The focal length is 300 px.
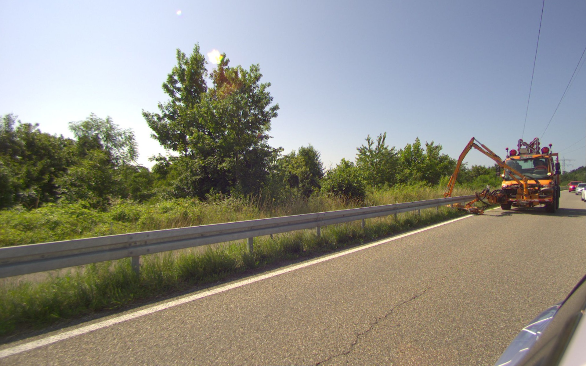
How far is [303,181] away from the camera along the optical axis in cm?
2309

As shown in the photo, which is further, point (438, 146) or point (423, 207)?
point (438, 146)

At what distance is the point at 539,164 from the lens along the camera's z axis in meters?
15.9

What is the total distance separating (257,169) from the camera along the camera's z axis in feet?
51.3

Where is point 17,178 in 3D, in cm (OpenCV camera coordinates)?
(-1026, -2, 1144)

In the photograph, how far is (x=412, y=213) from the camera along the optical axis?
10.6 m

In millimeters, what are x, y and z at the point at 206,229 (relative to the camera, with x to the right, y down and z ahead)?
(-2306, 1361, 8503)

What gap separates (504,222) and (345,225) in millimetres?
6687

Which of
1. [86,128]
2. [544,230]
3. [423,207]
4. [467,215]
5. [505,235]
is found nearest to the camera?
[505,235]

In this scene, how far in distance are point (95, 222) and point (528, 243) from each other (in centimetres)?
1043

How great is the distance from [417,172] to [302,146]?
14.4m

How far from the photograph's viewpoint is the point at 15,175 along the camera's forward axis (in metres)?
12.0

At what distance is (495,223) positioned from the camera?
10.5 metres

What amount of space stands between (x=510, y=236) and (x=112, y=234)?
10160 millimetres

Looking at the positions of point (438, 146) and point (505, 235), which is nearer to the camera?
point (505, 235)

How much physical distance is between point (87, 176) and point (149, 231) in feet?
22.5

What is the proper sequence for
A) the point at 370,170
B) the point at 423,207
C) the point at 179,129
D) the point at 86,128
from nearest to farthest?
the point at 423,207
the point at 86,128
the point at 179,129
the point at 370,170

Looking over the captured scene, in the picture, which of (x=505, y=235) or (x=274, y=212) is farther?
(x=274, y=212)

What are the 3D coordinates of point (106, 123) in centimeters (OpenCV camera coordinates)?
(-909, -270, 1506)

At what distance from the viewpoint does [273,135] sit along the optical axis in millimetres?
17158

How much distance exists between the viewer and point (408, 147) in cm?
3406

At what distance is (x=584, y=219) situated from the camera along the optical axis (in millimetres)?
11829

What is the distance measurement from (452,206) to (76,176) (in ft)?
53.3
